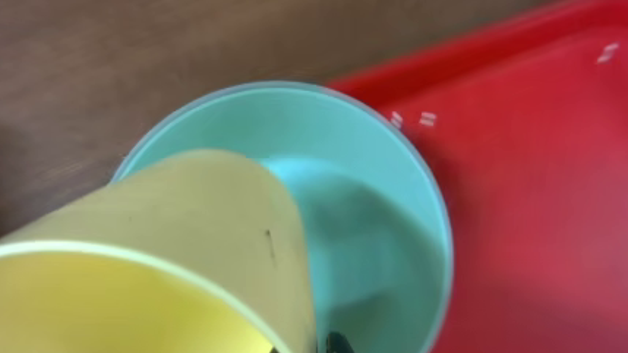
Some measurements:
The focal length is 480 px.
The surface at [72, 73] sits 9.2 inches from the camera.
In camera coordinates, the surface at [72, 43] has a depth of 9.4 inches.
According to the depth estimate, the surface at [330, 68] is 8.9 inches from the camera.
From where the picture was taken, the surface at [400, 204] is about 6.7 inches away.
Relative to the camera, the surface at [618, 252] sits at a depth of 7.4 inches.
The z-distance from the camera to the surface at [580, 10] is 8.5 inches.
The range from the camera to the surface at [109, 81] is 9.1 inches.
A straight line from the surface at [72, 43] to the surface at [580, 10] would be 9.6 inches long.
